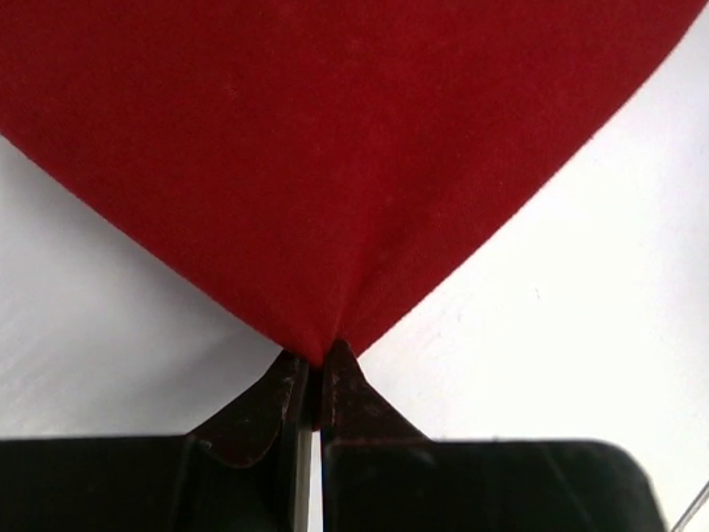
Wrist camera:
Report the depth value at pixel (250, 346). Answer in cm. Approx. 14.9 centimetres
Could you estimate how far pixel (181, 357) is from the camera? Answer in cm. Approx. 14.0 centimetres
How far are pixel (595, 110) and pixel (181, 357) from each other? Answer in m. Approx. 0.156 metres
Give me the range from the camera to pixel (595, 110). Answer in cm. Approx. 17.8 centimetres
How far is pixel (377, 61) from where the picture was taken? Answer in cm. Approx. 13.6 centimetres
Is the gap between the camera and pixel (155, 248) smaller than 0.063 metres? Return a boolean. False
